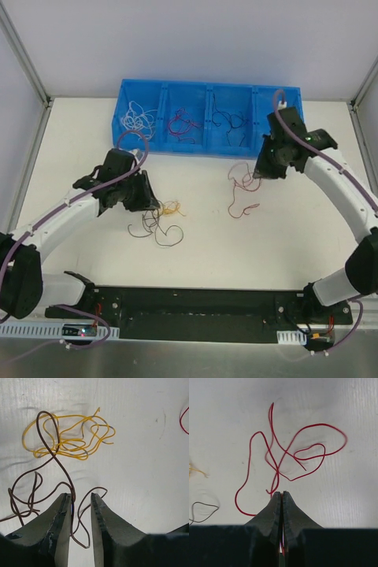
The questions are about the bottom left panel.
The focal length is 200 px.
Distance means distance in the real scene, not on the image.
Pixel [107, 475] and pixel [153, 473] are 90 mm apart.
The camera sees pixel [122, 522] at a depth of 89 mm.
The straight-line distance between pixel [118, 393] and pixel [90, 556] is 243 mm.
